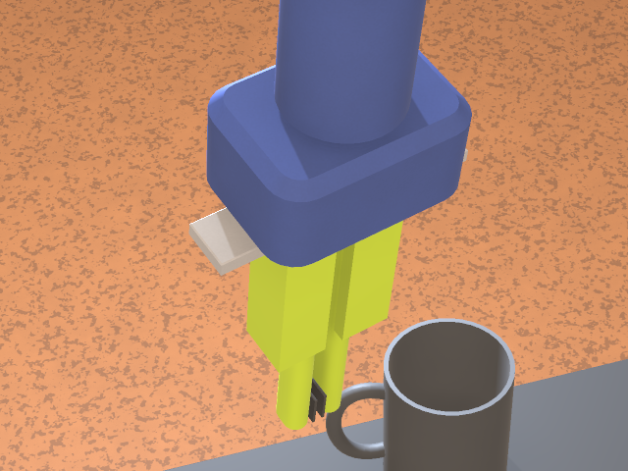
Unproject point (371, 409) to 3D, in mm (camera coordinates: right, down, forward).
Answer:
(66, 201, 1934)

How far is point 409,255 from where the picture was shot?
212.0 cm

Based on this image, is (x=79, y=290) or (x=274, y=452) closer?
(x=274, y=452)

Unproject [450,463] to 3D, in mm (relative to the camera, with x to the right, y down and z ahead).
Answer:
(84, 140, 1026)

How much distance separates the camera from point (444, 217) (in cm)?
217.1

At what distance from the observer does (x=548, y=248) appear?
83.58 inches

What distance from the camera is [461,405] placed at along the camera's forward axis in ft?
3.62

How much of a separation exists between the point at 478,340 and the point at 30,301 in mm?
1119

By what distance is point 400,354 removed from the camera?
1053mm

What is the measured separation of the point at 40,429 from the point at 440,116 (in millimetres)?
1477

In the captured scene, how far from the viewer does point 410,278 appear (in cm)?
209.0

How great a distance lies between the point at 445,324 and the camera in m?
1.05

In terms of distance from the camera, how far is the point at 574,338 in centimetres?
200.9

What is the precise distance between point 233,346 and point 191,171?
1.085ft

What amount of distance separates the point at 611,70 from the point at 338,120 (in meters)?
1.95

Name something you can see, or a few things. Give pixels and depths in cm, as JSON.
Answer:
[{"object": "mug", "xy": [440, 382], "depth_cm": 109.1}]

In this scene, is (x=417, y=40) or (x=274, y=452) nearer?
(x=417, y=40)

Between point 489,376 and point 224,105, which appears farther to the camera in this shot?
point 489,376
